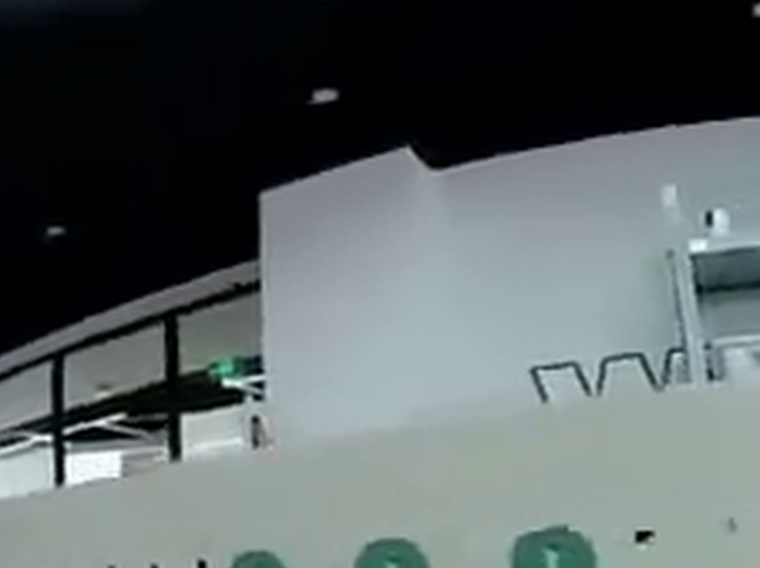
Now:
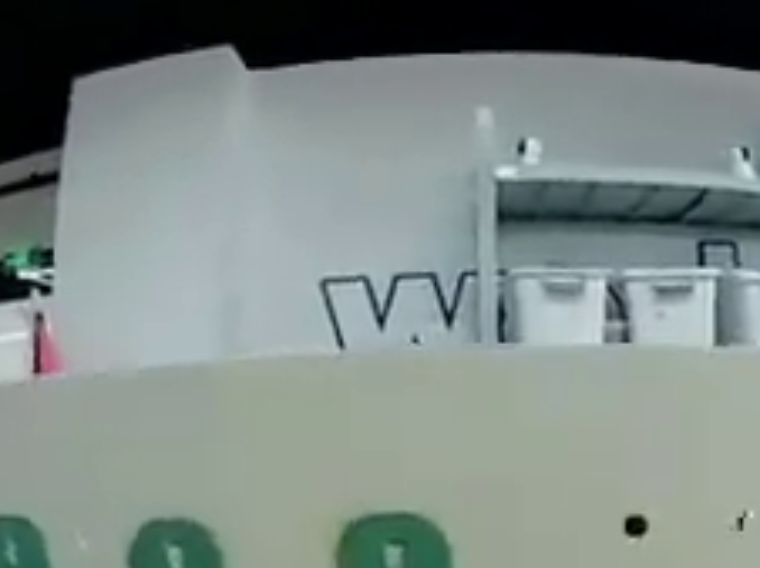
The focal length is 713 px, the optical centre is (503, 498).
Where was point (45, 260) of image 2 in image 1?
[252, 367]
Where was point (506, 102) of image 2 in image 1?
[686, 177]
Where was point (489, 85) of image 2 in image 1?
[664, 161]
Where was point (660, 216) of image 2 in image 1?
out of view
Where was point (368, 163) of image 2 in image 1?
[560, 249]
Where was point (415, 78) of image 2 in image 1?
[592, 162]
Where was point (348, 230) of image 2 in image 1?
[550, 316]
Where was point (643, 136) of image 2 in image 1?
out of view
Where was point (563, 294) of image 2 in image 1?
out of view
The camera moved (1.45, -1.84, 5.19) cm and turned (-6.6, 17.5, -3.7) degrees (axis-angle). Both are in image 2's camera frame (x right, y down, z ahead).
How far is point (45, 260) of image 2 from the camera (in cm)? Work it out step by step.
In image 1: (252, 367)
Lens distortion: too large to triangulate
Depth ≈ 296.6 cm
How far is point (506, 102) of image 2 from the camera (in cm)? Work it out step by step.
In image 1: (686, 177)
Lens distortion: too large to triangulate
Depth ≈ 247.5 cm
